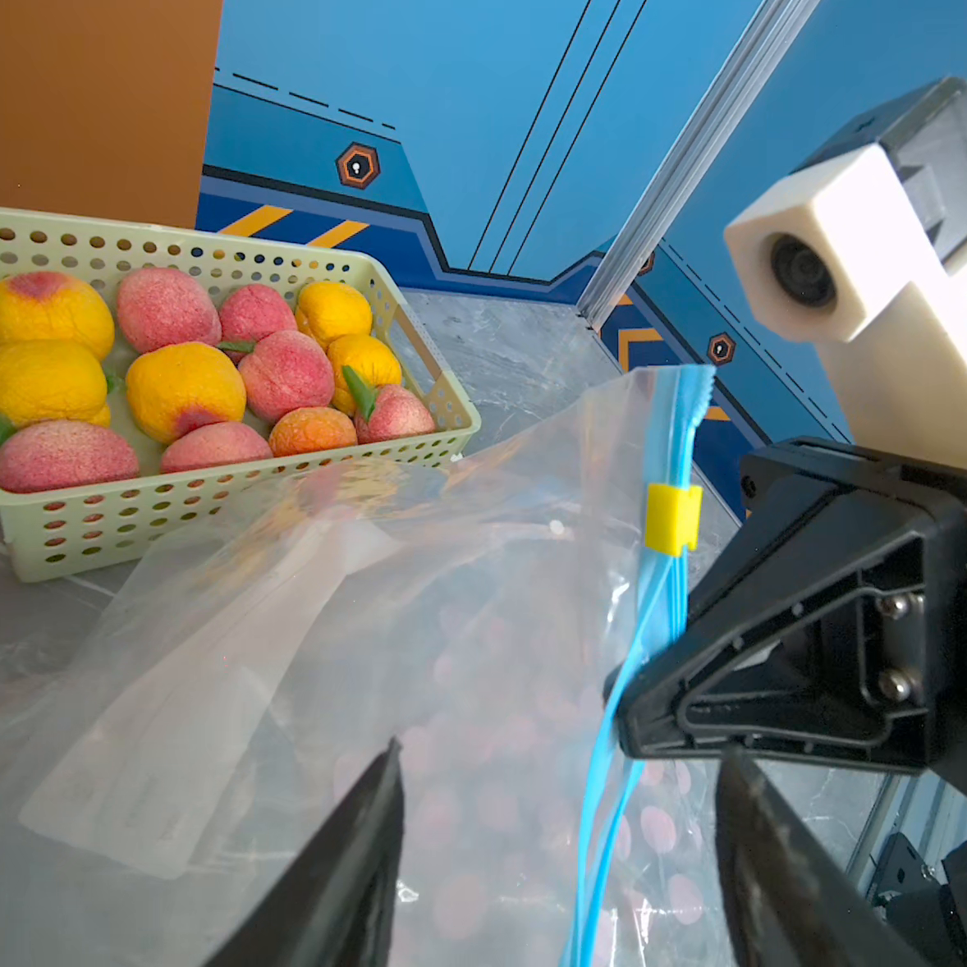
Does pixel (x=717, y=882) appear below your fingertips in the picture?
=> yes
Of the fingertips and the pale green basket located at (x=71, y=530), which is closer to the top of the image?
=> the pale green basket located at (x=71, y=530)
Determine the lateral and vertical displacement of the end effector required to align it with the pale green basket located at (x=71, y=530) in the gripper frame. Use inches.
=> left by 10in / down by 3in
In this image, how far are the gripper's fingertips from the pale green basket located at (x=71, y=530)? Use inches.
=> around 12in
